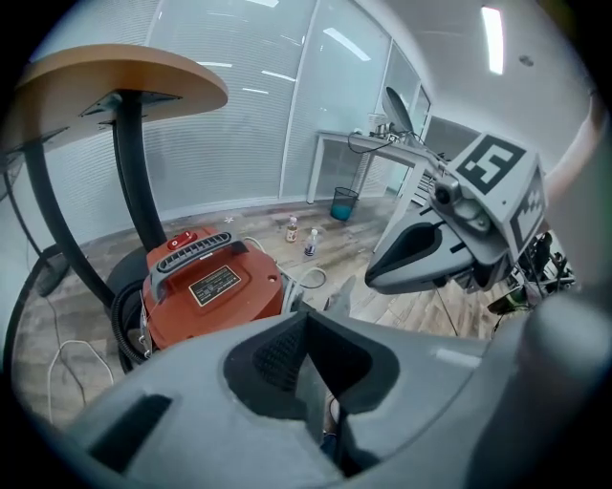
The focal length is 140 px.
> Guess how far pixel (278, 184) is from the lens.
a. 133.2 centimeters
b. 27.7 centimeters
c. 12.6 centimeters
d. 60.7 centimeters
a.
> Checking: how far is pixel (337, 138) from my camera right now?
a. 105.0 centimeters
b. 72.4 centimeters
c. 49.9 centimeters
a.
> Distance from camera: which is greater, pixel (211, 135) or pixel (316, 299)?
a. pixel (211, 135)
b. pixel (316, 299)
a.
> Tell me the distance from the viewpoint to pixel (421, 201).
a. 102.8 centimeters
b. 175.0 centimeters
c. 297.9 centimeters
c.
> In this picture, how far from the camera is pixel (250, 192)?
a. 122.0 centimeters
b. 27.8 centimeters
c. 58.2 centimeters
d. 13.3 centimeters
a.
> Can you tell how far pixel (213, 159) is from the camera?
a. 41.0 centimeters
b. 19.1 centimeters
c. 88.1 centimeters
c.
